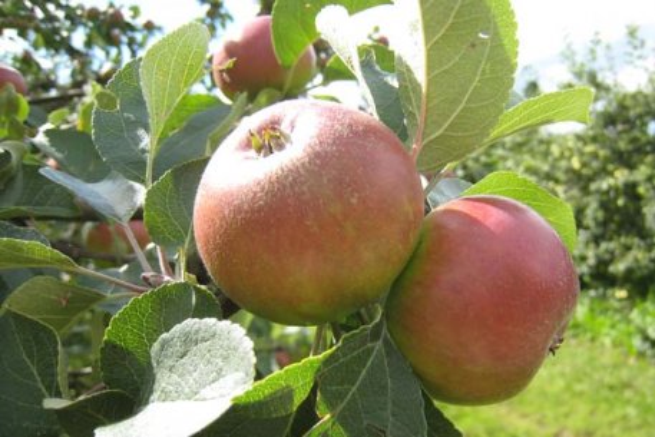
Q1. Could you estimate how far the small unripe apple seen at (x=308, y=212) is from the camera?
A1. 33.3 centimetres

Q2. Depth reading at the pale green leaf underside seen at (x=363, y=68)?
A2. 41.8 centimetres

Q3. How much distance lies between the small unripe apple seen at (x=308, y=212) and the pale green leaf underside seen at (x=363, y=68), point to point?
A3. 10.1 centimetres

